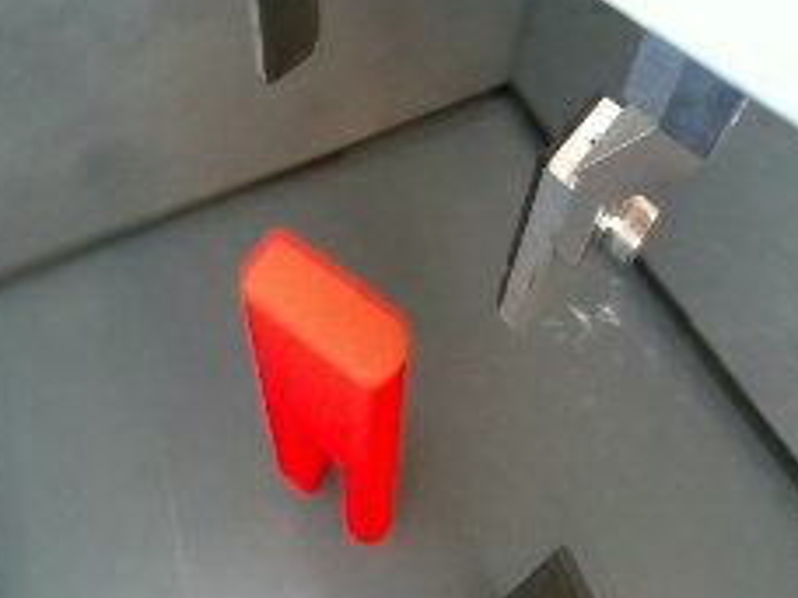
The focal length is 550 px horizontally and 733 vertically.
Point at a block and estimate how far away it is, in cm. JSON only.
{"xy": [330, 358], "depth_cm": 15.1}
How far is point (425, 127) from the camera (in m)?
0.348
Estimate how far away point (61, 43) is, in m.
0.279
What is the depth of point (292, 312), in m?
0.157
